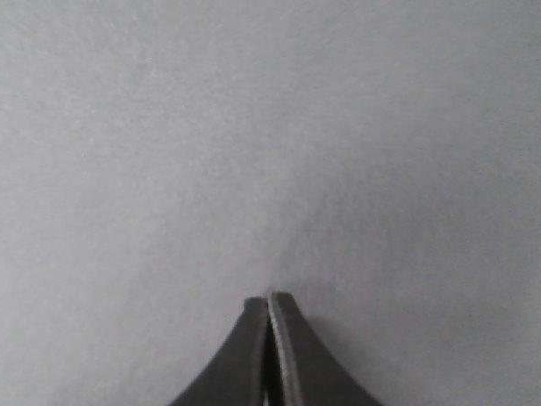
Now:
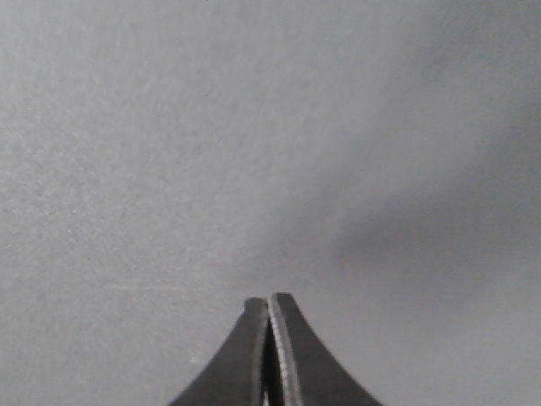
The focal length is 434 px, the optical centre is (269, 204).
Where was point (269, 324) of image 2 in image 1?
on the gripper
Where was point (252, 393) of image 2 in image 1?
on the gripper
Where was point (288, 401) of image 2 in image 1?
on the gripper
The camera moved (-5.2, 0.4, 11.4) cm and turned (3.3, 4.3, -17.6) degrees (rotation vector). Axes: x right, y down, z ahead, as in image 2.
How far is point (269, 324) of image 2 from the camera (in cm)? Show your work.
Same point in image 1: it moves with the camera, so can't triangulate
Depth by eye ≈ 9.5 cm
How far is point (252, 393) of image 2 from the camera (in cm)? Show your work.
Same point in image 1: it moves with the camera, so can't triangulate
Depth by eye ≈ 7.1 cm
